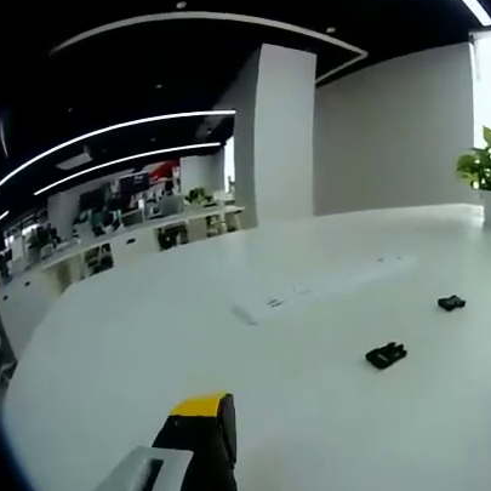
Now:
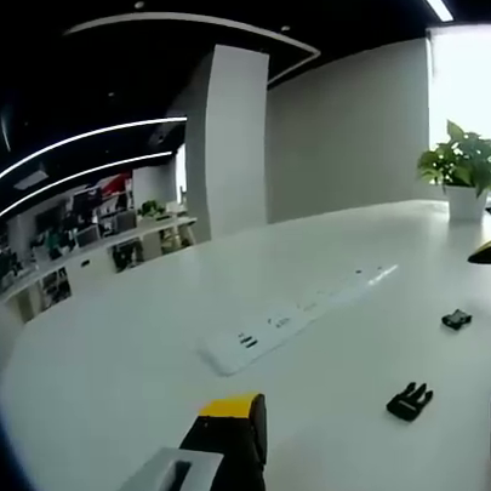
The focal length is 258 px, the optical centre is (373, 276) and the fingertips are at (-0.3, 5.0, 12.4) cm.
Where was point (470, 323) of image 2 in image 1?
[464, 308]
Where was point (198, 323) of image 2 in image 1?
[235, 288]
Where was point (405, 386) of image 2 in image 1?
[385, 344]
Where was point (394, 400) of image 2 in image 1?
[373, 352]
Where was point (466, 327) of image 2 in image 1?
[458, 311]
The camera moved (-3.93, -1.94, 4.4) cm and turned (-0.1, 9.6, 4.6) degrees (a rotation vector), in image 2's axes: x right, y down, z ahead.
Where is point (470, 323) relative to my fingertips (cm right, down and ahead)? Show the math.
Match in image 1: (464, 308)
Lens distortion: small
Corrected for the turn = (464, 308) rotated by (0.1, -9.6, -4.6) degrees = (420, 301)
Parallax in x = 420 - 470 = -50 px
Pixels from centre = 420 - 373 = 47 px
Depth = (focal length × move right - pixels from centre × move ahead) / parallax = (258 × (-3.93) - 47 × 4.4) / (-50) = (-1013.94 - 206.8) / (-50) = -1220.74 / (-50) = 24.4 cm
Right of the camera ≈ 9.9 cm
Down from the camera ≈ 4.7 cm
Offset = (right, down, depth) - fingertips = (9.9, 4.7, 24.4) - (-0.3, 5.0, 12.4) = (10.2, -0.3, 12.0) cm
Would closing now pinch that exact spot? no
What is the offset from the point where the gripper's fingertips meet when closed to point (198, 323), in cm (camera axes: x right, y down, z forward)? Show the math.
Match in image 1: (235, 288)
Lens distortion: too large to triangulate
Depth by eye ≈ 24.0 cm
Right of the camera ≈ -19.9 cm
Down from the camera ≈ 5.3 cm
Offset = (right, down, depth) - fingertips = (-19.9, 5.3, 24.0) - (-0.3, 5.0, 12.4) = (-19.6, 0.3, 11.6) cm
Would closing now pinch that exact spot? no
